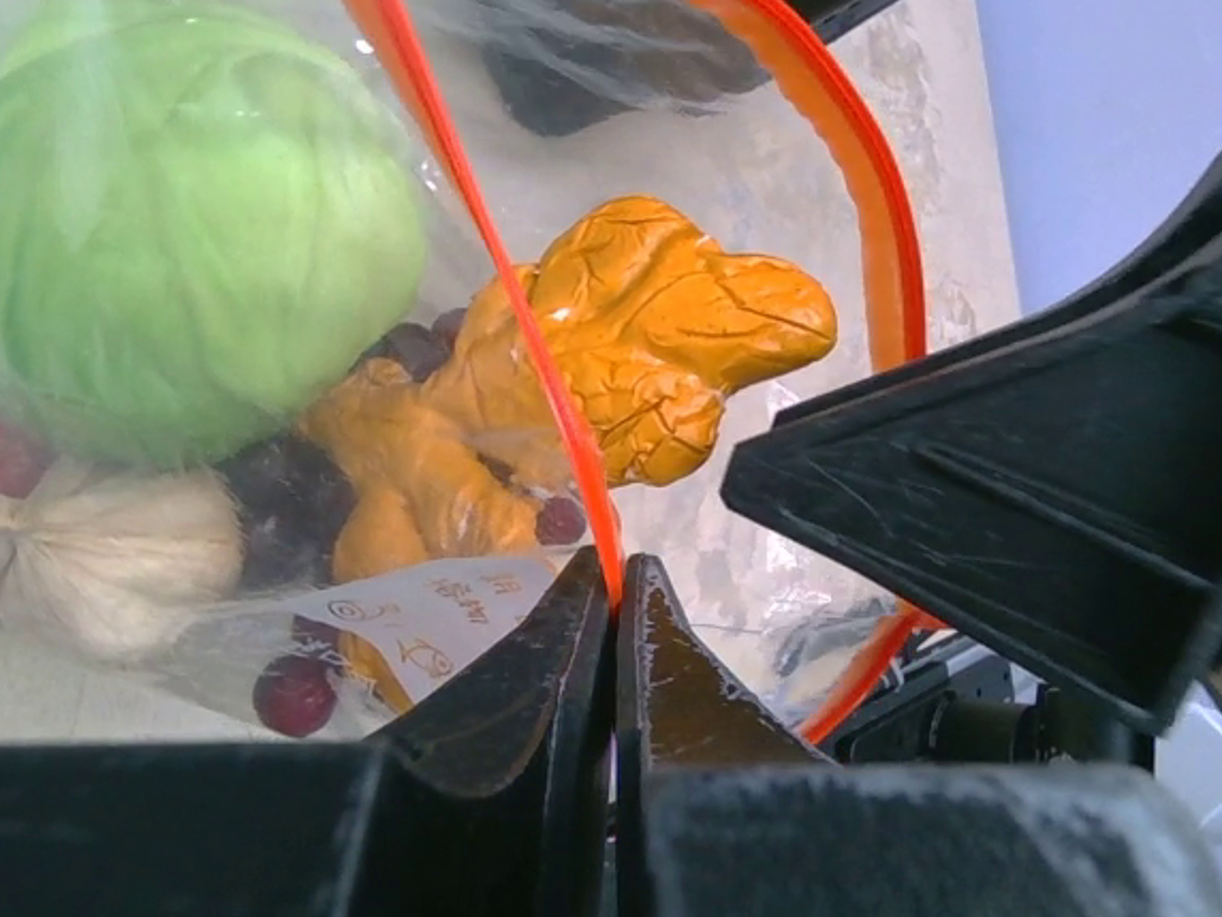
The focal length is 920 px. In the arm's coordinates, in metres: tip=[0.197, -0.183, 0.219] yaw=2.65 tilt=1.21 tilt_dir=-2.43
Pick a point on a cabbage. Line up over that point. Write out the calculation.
Cabbage: pixel (154, 234)
Going straight down, the gripper lands at: (188, 588)
Gap right in the picture ≈ -0.061 m
Gap up in the picture ≈ 0.056 m
Picture right, in the arm's axes = (cos(yaw), sin(yaw)) = (cos(2.65), sin(2.65)) = (-0.882, 0.472)
Picture up, in the arm's axes = (-sin(yaw), cos(yaw)) = (-0.472, -0.882)
Move = gap right × picture right + gap up × picture up = -0.061 × (-0.882, 0.472) + 0.056 × (-0.472, -0.882) = (0.027, -0.078) m
Goal = tip + move = (0.197, -0.183) + (0.027, -0.078) = (0.224, -0.261) m
Length of the move = √(0.027² + (-0.078)²) = 0.083 m
Already lined up (within 0.02 m)? 0.083 ≥ 0.02, so no
